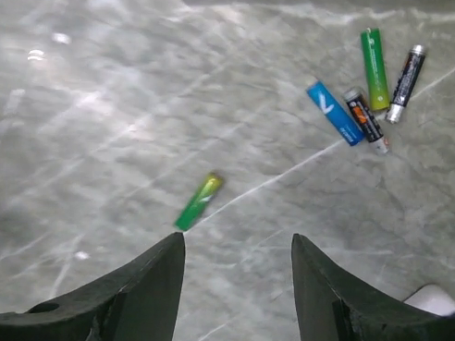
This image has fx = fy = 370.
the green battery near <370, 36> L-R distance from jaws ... 7.0 cm to the right
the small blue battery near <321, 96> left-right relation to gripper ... Right
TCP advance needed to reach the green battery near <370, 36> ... 11.2 cm
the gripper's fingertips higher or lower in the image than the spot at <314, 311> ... Higher
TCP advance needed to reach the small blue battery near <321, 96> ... 9.5 cm
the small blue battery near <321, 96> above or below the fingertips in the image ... Above
